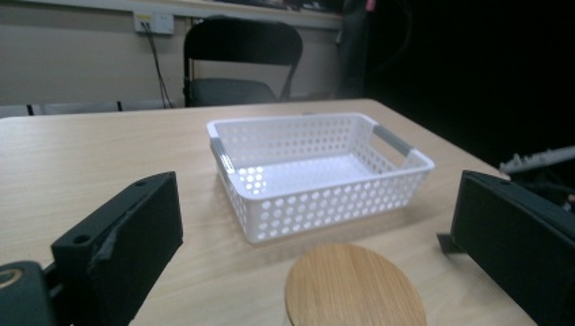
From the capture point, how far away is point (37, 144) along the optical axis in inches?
16.88

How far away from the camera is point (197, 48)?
1.099 meters

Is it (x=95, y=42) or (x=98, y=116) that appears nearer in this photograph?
(x=98, y=116)

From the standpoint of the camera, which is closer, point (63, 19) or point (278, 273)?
point (278, 273)

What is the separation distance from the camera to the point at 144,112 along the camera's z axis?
0.567 m

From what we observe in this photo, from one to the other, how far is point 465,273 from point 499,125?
916 millimetres

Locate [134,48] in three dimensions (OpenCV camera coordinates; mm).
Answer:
(-762, -575, 1469)

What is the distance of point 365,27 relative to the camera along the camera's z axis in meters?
1.627

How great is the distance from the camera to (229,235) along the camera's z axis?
1.079 ft

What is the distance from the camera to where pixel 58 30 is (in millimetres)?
1316

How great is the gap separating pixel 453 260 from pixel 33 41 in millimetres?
1763

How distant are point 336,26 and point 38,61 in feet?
5.558

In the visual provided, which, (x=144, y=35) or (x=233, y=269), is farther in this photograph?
(x=144, y=35)

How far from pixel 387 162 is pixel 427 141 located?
233 mm

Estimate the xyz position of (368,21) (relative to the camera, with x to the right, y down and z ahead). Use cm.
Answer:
(44.7, -77.0, 159.3)

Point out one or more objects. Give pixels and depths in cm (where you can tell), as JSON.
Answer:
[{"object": "white basket", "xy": [319, 184]}, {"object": "wooden lid", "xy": [354, 288], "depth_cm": 14.4}]

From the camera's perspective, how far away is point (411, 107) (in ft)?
4.558

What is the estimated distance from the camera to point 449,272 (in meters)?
0.324
